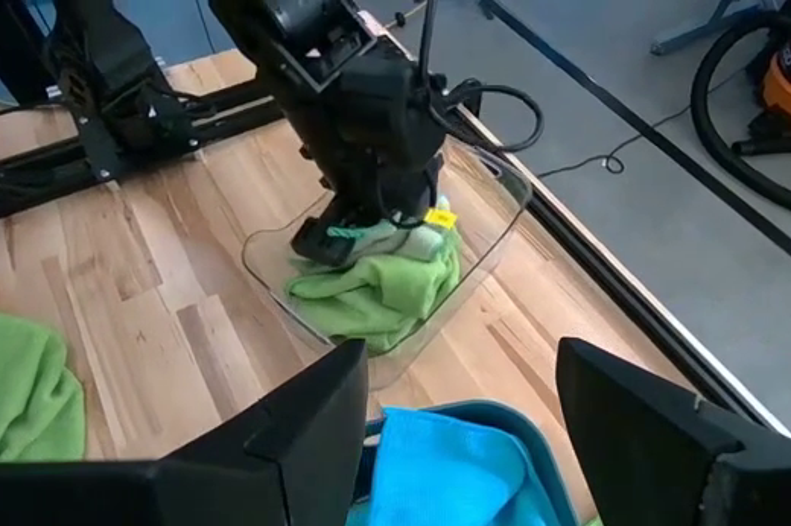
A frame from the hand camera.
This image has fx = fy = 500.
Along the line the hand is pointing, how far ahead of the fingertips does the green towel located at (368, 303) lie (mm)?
approx. 325 mm
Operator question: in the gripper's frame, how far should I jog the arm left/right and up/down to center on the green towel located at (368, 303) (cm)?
left by 6.2 cm, down by 13.2 cm
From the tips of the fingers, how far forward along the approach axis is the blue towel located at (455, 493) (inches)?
approx. 6.2 in
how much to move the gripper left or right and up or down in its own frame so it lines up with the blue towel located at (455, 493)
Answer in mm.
right by 10 mm, down by 194 mm
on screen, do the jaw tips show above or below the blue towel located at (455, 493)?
above
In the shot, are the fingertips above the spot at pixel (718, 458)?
yes
